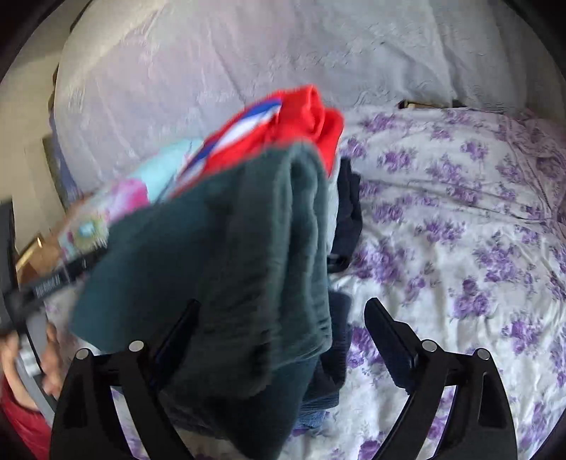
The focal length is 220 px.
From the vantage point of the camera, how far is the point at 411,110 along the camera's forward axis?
0.954 feet

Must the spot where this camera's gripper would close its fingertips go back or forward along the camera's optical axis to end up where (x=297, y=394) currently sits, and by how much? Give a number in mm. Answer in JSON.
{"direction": "back", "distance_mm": 52}

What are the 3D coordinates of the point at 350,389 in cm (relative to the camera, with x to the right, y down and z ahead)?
(5.1, 11.3, 13.3)

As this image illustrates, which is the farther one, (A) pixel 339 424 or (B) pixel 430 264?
(B) pixel 430 264

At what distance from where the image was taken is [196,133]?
497mm

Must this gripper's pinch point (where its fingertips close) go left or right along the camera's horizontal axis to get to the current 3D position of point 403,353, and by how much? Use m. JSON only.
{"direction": "right", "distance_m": 0.043}

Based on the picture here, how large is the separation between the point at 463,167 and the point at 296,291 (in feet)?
1.107

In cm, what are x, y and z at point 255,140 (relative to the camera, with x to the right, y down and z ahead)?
(-2.8, -10.0, 19.8)

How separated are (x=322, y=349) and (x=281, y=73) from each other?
46.3 centimetres

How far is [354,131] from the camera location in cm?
32.5

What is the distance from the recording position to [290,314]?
0.087m

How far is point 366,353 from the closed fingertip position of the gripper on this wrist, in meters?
0.090

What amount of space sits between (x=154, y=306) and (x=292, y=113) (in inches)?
7.99

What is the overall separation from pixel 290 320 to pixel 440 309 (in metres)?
0.163

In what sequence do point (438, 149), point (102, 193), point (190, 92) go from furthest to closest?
point (102, 193), point (190, 92), point (438, 149)

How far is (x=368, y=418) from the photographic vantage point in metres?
0.110

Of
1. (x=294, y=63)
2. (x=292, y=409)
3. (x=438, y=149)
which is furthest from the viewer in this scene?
(x=294, y=63)

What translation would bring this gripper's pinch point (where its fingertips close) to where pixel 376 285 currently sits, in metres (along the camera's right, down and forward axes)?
(0.091, 0.007, 0.073)

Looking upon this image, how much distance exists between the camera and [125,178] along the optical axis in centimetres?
45.8

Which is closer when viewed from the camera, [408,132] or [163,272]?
[163,272]

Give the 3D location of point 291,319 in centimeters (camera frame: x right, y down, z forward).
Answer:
(0.3, 3.2, 8.6)

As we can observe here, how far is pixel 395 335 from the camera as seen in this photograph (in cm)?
7.4

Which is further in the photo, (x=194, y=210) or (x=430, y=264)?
(x=430, y=264)

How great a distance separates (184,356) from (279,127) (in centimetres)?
19.8

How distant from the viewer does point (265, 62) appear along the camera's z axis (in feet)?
1.100

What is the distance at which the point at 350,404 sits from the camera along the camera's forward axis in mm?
123

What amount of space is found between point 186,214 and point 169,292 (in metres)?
0.048
